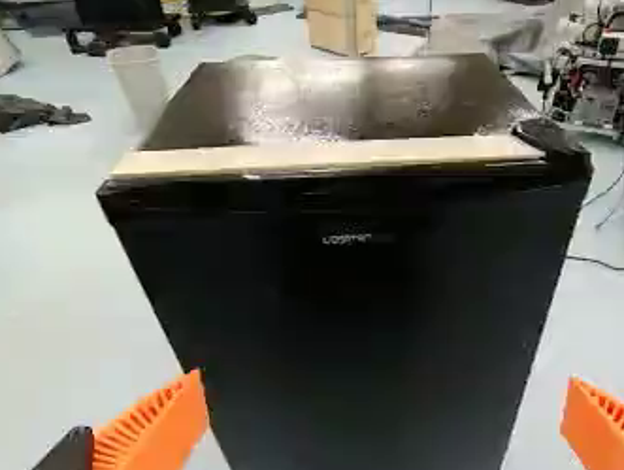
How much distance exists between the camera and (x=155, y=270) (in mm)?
510

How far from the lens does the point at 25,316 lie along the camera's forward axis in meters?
1.636

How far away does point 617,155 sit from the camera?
2.124 meters

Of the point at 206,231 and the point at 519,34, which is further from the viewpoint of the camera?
the point at 519,34

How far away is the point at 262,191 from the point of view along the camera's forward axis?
18.24 inches

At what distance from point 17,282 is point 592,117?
104.36 inches

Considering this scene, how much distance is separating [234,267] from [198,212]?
0.228 feet

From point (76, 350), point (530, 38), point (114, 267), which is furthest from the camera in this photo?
point (530, 38)

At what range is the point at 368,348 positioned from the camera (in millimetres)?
562

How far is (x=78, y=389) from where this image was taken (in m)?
1.340

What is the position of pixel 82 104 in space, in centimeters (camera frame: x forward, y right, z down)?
(339.6, -149.2, -83.6)

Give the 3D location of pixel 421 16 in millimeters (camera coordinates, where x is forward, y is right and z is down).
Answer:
(5177, 1239, -2416)

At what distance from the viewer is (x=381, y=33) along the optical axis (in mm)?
4610

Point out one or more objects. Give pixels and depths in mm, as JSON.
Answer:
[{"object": "pale strip", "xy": [325, 159], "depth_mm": 482}]

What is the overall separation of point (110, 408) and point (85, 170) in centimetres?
160.0

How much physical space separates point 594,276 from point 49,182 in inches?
98.00

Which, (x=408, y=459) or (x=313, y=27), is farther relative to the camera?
(x=313, y=27)

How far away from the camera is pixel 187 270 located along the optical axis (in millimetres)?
507
